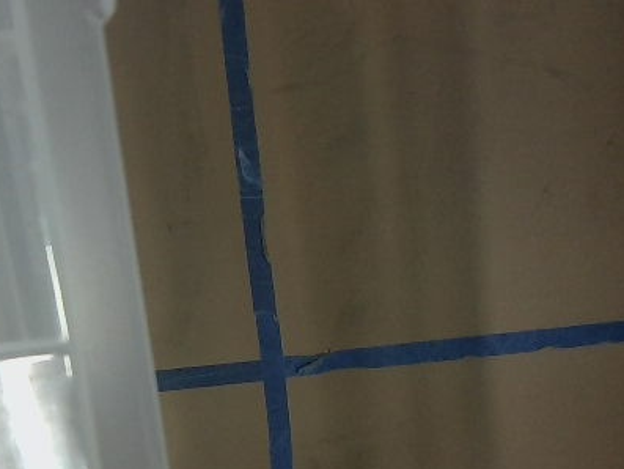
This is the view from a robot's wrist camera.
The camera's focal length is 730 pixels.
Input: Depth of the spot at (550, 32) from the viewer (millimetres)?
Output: 313 millimetres
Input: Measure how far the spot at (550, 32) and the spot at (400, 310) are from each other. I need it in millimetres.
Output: 131 millimetres
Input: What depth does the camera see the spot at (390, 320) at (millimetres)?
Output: 325 millimetres
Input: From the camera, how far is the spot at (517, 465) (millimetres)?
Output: 340 millimetres
